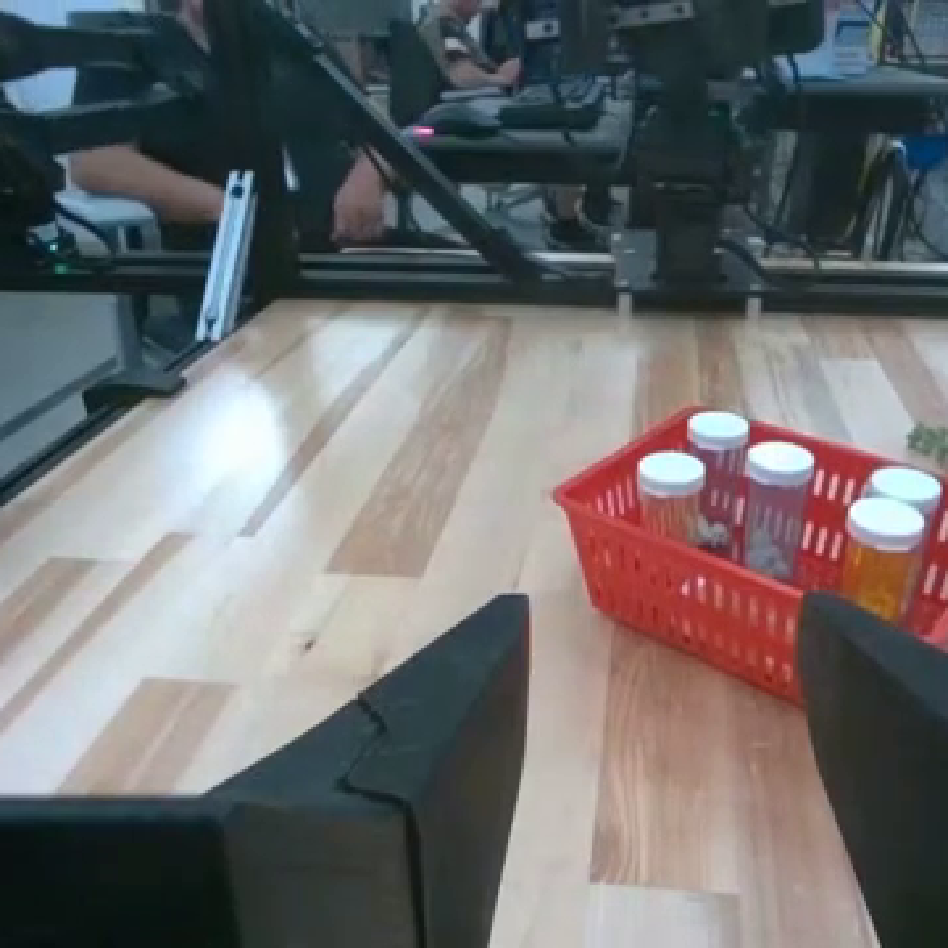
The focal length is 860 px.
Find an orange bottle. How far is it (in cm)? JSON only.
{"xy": [880, 559], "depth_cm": 30.2}
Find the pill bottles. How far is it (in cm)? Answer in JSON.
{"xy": [783, 501], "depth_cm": 35.0}
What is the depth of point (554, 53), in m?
0.547
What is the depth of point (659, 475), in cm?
33.7
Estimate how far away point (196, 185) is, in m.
0.765
